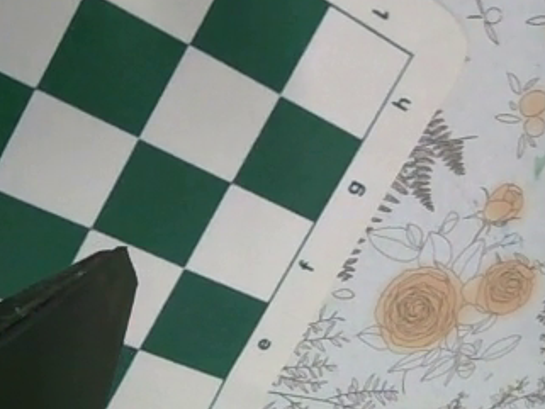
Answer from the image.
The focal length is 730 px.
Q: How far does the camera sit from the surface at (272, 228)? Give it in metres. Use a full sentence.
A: From the lens, the surface at (272, 228) is about 0.283 m away.
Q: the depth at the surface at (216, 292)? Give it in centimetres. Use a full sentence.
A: The depth of the surface at (216, 292) is 28.7 cm.
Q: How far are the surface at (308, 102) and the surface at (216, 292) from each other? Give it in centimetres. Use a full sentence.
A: Taking depth into account, the surface at (308, 102) and the surface at (216, 292) are 8.1 cm apart.
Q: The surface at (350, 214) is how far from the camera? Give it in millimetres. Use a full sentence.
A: Relative to the camera, the surface at (350, 214) sits at a depth of 287 mm.
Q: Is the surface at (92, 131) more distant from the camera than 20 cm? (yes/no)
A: Yes
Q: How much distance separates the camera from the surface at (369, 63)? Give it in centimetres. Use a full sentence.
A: Seen from the camera, the surface at (369, 63) lies at a depth of 26.8 cm.
